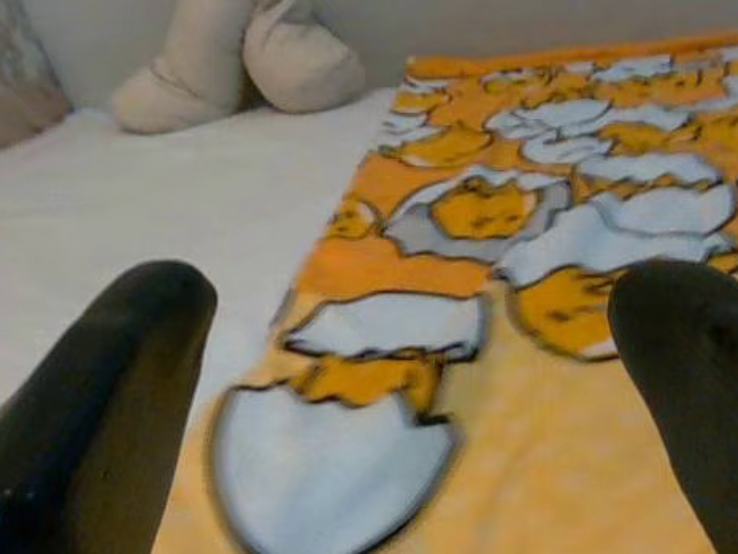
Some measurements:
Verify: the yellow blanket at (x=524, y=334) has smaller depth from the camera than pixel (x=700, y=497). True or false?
false
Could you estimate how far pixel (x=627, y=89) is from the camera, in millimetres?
858 mm
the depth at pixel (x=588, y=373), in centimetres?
35.8 cm
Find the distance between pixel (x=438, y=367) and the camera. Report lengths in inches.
14.8 in
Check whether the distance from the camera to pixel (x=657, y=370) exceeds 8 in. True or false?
false
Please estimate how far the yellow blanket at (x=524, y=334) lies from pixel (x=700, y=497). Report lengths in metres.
0.315 m
